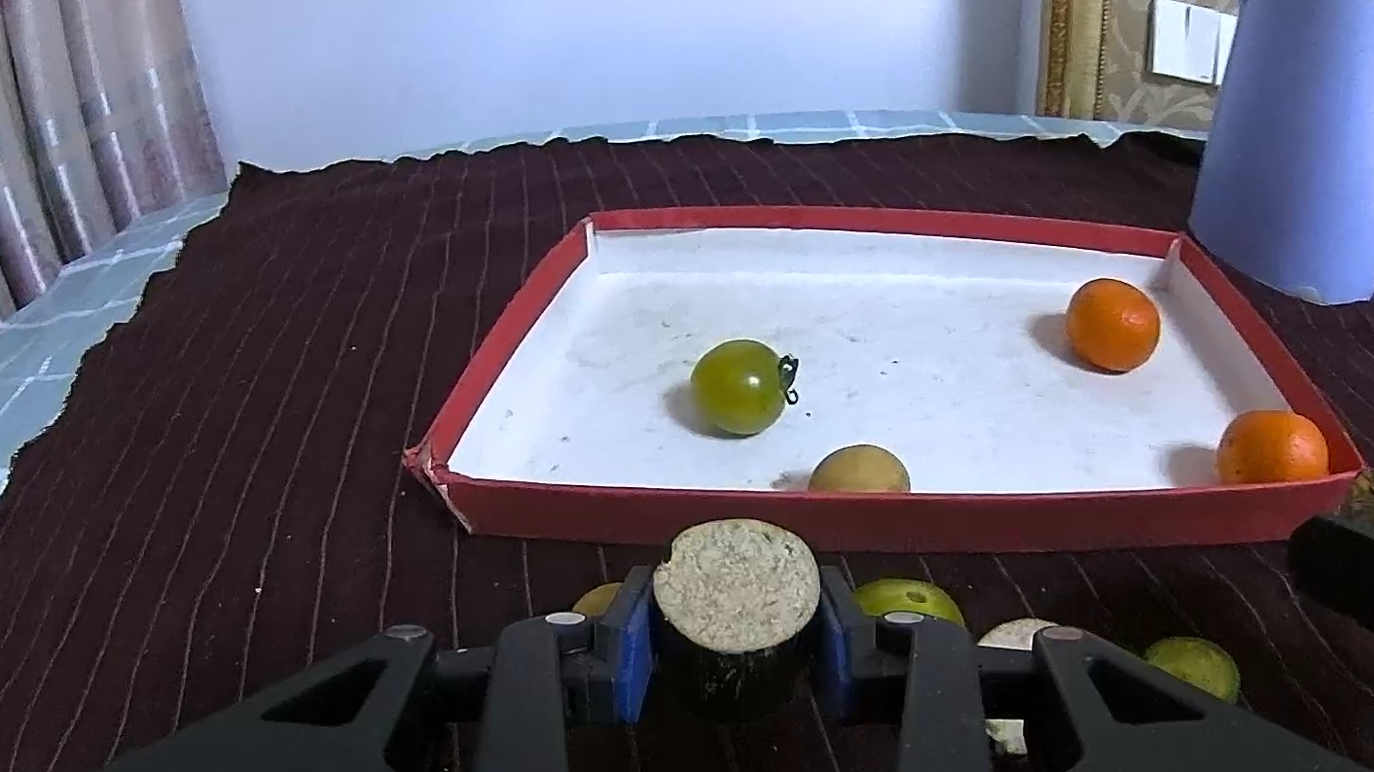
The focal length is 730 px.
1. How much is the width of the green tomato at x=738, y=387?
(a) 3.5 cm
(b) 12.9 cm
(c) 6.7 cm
a
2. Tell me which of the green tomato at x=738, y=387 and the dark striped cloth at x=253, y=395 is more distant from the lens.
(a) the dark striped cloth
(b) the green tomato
a
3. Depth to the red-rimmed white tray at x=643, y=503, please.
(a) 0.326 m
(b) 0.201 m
b
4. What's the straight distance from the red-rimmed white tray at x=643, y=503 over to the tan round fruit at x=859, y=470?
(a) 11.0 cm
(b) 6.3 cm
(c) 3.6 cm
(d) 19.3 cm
b
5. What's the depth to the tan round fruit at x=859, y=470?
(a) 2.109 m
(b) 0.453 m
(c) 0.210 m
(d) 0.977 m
c
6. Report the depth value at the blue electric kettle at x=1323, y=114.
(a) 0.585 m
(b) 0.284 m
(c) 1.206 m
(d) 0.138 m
b
